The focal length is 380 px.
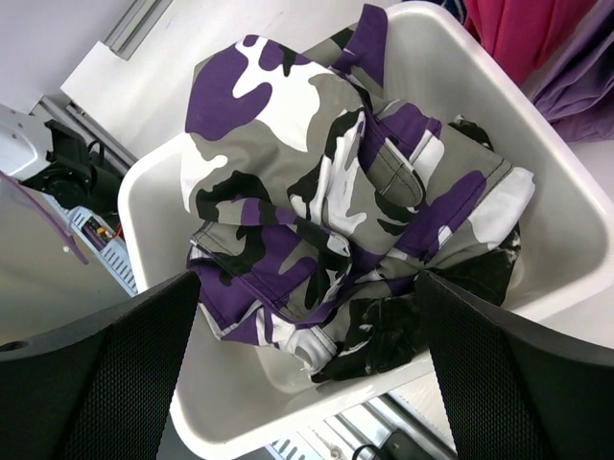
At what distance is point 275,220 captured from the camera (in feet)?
0.968

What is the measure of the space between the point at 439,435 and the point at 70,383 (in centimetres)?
39.5

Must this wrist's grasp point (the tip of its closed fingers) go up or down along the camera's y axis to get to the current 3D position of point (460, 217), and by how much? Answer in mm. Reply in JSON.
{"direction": "up", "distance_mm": 29}

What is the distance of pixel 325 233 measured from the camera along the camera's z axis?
0.293 meters

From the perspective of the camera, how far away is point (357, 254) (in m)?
0.309

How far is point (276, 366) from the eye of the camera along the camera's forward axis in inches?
16.17

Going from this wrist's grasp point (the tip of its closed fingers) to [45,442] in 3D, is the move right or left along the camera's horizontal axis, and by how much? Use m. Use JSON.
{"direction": "left", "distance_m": 0.048}

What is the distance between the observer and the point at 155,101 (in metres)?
0.617

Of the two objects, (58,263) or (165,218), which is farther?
(58,263)

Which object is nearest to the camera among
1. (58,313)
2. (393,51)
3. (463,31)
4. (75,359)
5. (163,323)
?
(75,359)

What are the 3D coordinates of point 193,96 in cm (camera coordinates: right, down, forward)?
(-10.3, -11.9, 32.6)

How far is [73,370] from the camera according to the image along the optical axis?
0.235ft

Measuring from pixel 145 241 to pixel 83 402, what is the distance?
0.295 meters

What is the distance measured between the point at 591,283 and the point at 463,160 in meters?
0.108

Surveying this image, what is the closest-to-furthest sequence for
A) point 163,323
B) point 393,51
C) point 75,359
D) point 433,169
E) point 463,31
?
point 75,359 < point 163,323 < point 433,169 < point 463,31 < point 393,51

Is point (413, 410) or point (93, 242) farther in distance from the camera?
point (93, 242)

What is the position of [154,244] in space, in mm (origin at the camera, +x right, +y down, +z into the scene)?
(-149, 11, 356)

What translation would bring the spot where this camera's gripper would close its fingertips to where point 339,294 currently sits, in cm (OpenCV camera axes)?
(2.3, 3.1, 14.4)

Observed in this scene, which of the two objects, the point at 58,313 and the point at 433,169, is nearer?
the point at 433,169

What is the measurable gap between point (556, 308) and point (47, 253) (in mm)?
688

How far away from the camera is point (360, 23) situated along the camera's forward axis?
310 millimetres

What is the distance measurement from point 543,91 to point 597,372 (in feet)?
1.068

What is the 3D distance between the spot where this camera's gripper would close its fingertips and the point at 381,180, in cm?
14.6

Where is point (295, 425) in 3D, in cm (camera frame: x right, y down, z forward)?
(-1.1, 13.2, 25.6)

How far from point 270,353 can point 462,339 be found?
13.32 inches

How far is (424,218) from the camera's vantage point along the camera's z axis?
0.281m

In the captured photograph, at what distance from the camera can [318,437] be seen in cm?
40.9
